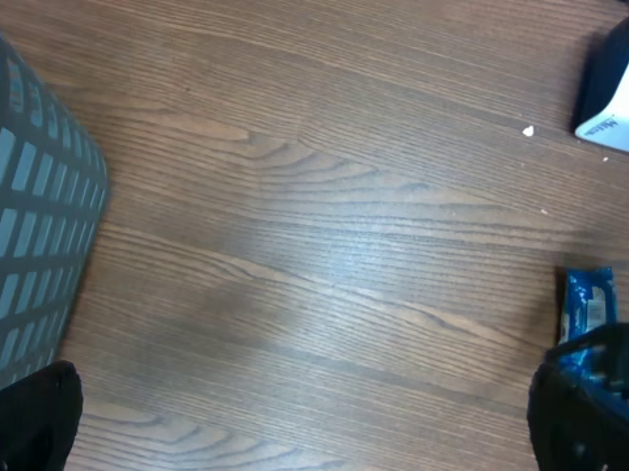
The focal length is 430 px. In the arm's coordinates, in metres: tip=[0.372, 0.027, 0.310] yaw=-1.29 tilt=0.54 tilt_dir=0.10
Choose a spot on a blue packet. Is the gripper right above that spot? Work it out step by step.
Blue packet: at (590, 305)
Where the gripper would land: (264, 295)
Gap right in the picture ≈ 0.310 m
Gap up in the picture ≈ -0.008 m
Picture right, in the arm's axes = (cos(yaw), sin(yaw)) = (cos(-1.29), sin(-1.29)) = (0.277, -0.961)
Picture up, in the arm's axes = (-sin(yaw), cos(yaw)) = (0.961, 0.277)
Move = gap right × picture right + gap up × picture up = 0.310 × (0.277, -0.961) + (-0.008) × (0.961, 0.277) = (0.078, -0.300) m
Target = tip + move = (0.372, 0.027) + (0.078, -0.300) = (0.450, -0.273) m
Length of the move = √(0.078² + (-0.300)²) = 0.310 m
Lined up (within 0.02 m)? 0.310 ≥ 0.02, so no
